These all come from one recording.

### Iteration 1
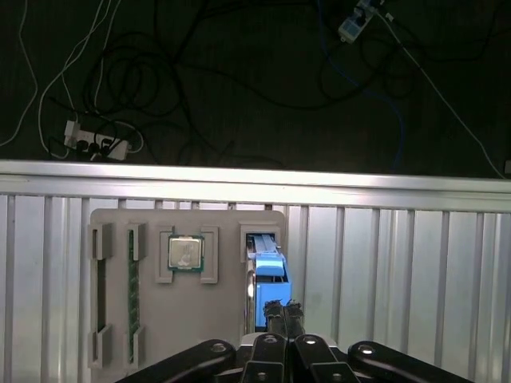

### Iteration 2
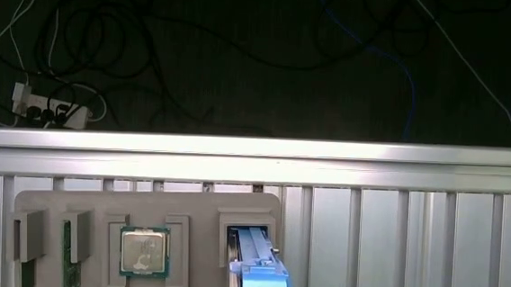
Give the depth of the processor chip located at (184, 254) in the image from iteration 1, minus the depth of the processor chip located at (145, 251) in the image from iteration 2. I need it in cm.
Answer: 5.9 cm
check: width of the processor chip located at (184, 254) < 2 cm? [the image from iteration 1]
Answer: no
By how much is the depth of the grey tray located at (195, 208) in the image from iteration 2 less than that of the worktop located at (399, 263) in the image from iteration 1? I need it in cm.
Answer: 7.2 cm
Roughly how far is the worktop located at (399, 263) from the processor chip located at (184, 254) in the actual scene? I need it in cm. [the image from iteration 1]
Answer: approximately 23.4 cm
